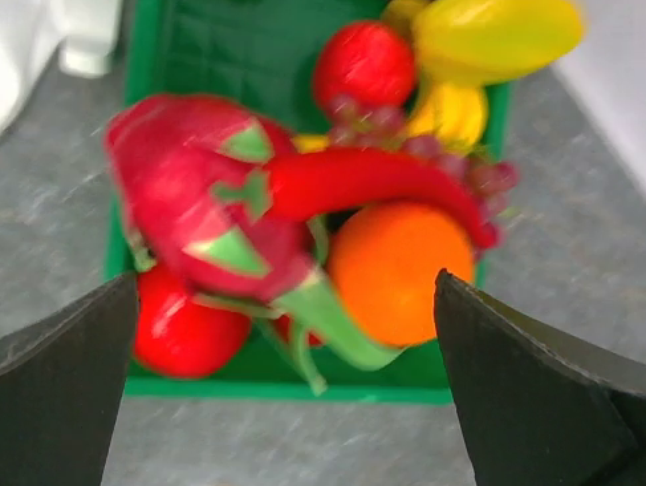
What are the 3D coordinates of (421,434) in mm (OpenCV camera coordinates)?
(80, 157, 437)

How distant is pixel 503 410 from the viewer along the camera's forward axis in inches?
4.16

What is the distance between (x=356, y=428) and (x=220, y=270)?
0.766 ft

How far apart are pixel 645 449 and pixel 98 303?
106 mm

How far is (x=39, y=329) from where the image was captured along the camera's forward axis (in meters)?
0.101

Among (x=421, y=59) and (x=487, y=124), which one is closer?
(x=421, y=59)

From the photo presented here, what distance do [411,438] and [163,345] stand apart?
23.8cm

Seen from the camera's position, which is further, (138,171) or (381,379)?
(381,379)

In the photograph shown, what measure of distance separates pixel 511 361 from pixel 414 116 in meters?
0.263

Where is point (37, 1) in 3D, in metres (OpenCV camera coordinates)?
(-0.176, -0.149, 0.301)

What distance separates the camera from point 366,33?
0.318 meters

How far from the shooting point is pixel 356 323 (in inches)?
10.32

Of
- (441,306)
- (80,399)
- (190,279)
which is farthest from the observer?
(190,279)

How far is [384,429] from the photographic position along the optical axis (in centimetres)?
42.6

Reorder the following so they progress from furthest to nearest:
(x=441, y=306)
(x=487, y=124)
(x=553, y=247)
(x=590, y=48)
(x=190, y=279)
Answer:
(x=553, y=247) → (x=590, y=48) → (x=487, y=124) → (x=190, y=279) → (x=441, y=306)

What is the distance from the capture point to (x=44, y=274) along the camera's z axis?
0.333 meters

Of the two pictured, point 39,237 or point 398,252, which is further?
point 39,237

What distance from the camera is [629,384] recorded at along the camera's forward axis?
77mm

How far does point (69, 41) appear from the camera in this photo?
303 mm

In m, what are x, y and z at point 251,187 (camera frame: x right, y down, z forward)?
(-0.029, -0.023, 0.211)

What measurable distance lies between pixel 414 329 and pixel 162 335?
14.0 centimetres

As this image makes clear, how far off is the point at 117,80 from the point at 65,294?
14.7 cm

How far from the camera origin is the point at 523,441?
0.320ft
